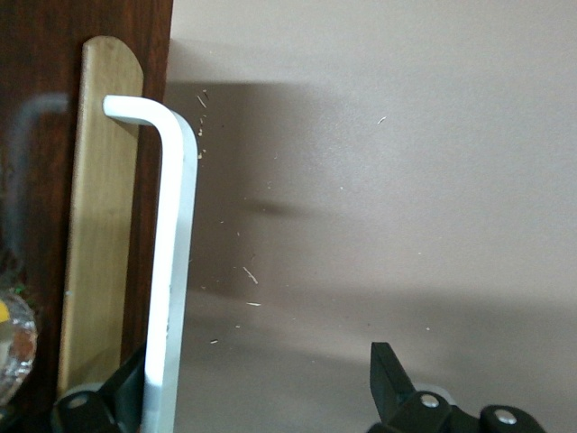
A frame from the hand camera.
Relative to the gripper's fingertips, the handle at pixel 171,271 is positioned 29 mm to the left, 50 mm up and 46 mm back.
